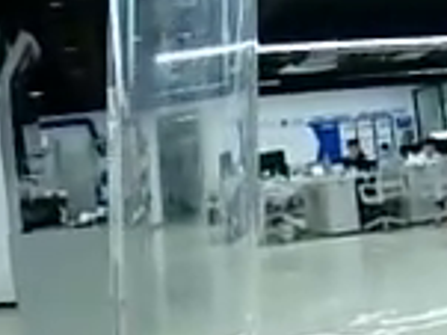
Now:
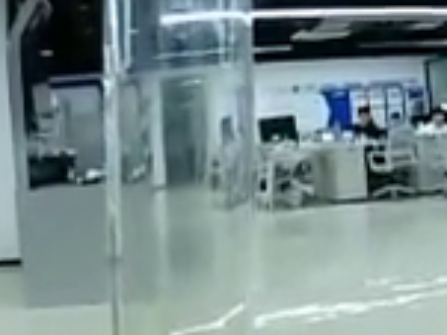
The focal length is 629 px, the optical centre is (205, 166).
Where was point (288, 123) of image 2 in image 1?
[278, 157]
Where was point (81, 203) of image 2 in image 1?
[75, 245]
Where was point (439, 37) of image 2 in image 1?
[426, 66]
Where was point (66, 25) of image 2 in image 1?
[54, 66]
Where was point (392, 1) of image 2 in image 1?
[378, 32]
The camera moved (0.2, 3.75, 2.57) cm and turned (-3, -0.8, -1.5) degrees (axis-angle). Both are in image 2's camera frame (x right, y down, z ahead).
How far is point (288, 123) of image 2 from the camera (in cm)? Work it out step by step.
Match in image 1: (278, 157)
Lens distortion: small
Corrected for the turn = (278, 157) rotated by (3, 0.8, 1.5) degrees = (288, 126)
Disparity in y = 126 − 123 = 3 px, too small to triangulate
Estimated depth ≈ 557.8 cm
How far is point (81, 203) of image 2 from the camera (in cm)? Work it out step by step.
Match in image 1: (75, 245)
Lens distortion: small
Corrected for the turn = (75, 245) rotated by (3, 0.8, 1.5) degrees = (83, 208)
Disparity in y = 208 − 203 = 5 px, too small to triangulate
Estimated depth ≈ 365.1 cm
